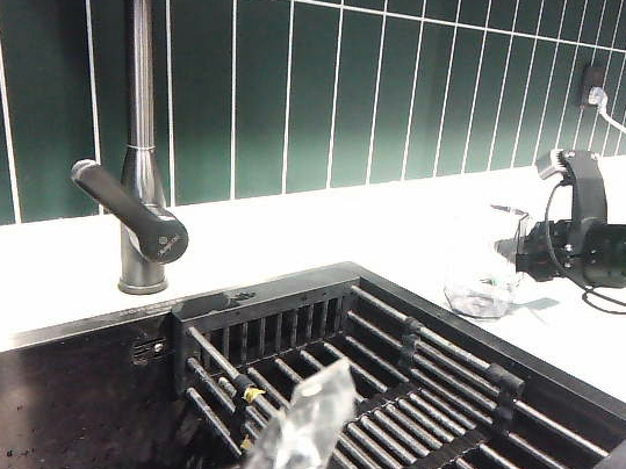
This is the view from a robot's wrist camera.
[request] Say the depth of the ribbed drainer near (x=418, y=385). (Unit: centimetres)
[reply] 51.6
[request] What distance is there between the mug near (x=483, y=267) and the ribbed drainer near (x=418, y=385), in centimetres?
[reply] 13.3
[request] So which is further, the spot at (x=546, y=123) or the spot at (x=236, y=316)?
[reply] spot at (x=546, y=123)
[request] How far is the spot at (x=37, y=105) from me, looking through this camera, in centimetres?
[reply] 50.2
